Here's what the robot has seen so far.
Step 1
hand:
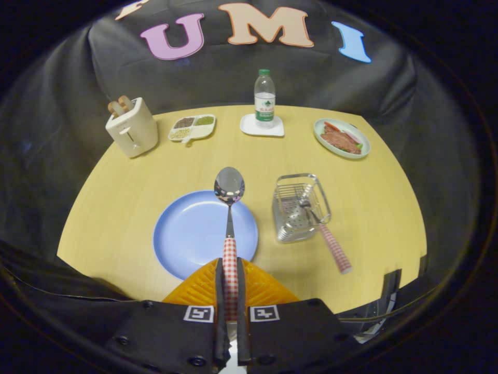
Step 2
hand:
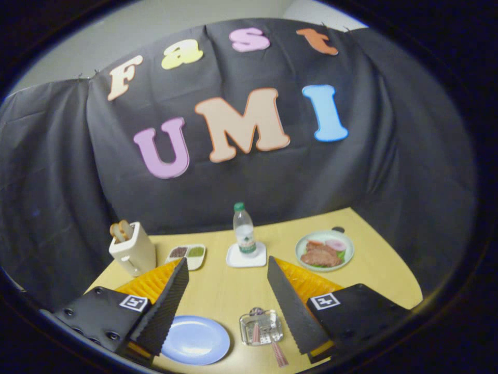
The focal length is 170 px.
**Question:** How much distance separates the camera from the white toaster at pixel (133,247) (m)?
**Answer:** 0.432

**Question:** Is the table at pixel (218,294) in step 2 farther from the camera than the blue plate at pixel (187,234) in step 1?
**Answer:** yes

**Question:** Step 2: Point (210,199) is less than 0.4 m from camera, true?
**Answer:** no

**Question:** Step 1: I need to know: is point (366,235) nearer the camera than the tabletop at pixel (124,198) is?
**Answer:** yes

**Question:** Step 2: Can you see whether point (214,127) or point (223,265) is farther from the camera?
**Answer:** point (214,127)

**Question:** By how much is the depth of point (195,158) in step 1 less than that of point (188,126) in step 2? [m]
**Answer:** 0.211

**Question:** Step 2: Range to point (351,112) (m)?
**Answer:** 0.617

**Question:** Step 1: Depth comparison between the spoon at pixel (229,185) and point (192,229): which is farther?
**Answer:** point (192,229)

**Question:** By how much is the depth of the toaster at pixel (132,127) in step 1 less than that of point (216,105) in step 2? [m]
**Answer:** 0.251

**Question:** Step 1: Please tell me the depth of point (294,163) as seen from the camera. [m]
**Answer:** 0.435

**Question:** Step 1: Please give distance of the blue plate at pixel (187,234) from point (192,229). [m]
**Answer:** 0.017

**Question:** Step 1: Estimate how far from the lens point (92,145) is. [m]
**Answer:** 0.615

